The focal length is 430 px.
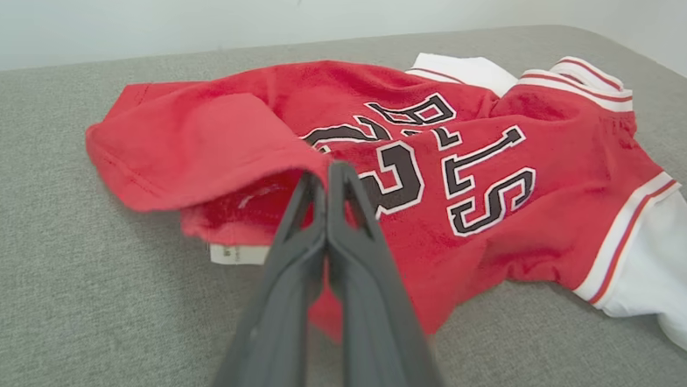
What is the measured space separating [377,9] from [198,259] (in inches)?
21.29

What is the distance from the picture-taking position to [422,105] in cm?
32.9

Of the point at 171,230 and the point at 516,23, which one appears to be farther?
the point at 516,23

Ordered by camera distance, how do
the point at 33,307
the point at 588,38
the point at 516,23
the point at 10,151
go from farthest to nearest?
the point at 516,23 → the point at 588,38 → the point at 10,151 → the point at 33,307

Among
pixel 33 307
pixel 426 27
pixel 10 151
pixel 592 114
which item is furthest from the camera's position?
pixel 426 27

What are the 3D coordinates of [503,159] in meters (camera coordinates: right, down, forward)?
(0.101, -0.022, 0.279)

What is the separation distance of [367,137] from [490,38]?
37.4 cm

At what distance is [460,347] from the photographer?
225 millimetres

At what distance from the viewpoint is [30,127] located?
11.05 inches

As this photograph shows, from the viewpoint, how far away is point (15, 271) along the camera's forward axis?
20.4cm

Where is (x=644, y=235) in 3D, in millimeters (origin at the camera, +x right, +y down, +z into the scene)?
(194, 27, 291)

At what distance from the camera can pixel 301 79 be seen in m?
0.323

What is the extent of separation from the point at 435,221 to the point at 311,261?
0.190 meters

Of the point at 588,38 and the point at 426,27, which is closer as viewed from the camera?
the point at 588,38

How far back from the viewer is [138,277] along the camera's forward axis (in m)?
0.214

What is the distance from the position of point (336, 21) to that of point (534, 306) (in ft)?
1.650

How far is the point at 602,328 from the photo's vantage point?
25.0 centimetres

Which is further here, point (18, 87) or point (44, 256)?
point (18, 87)

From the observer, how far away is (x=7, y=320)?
0.190 m

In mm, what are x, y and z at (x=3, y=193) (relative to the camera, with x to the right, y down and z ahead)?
(-195, 1, 234)

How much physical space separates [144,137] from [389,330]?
0.220m

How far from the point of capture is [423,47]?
49.8 cm

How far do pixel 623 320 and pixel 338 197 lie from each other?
0.237 meters
